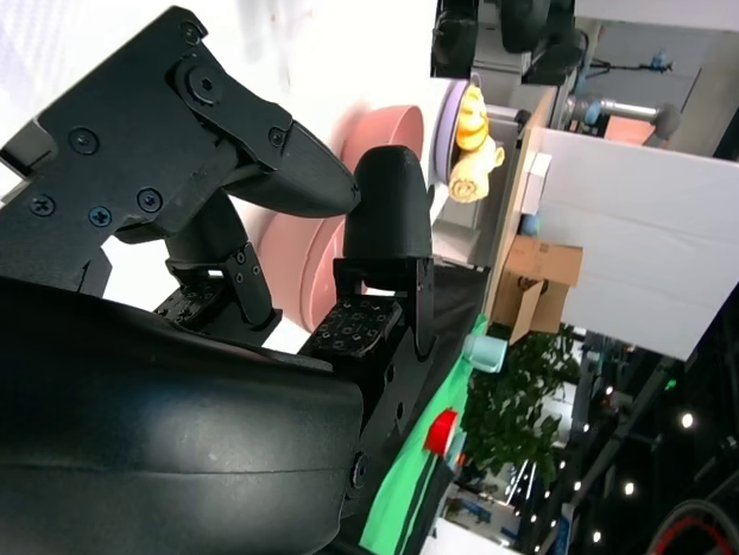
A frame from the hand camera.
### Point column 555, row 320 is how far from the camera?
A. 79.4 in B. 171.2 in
A

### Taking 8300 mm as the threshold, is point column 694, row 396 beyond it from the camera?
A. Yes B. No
B

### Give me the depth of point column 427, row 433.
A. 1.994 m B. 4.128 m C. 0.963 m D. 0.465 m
C

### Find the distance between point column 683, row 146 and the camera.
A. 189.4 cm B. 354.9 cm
B

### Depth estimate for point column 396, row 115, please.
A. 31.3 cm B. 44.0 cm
B

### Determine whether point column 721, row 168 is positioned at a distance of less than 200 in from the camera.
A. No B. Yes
B

